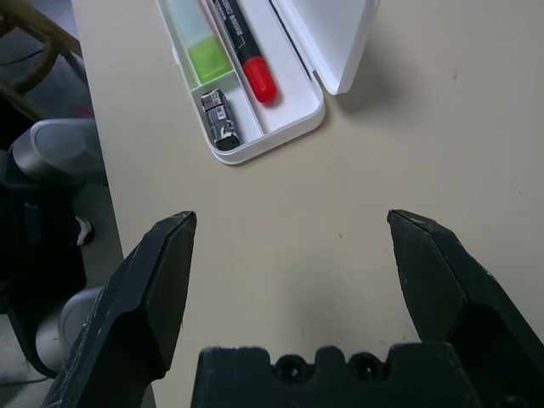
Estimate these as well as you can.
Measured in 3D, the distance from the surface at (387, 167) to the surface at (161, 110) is 0.17 m.
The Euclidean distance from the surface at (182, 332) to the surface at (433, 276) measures 0.17 m.
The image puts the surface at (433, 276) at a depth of 0.09 m.
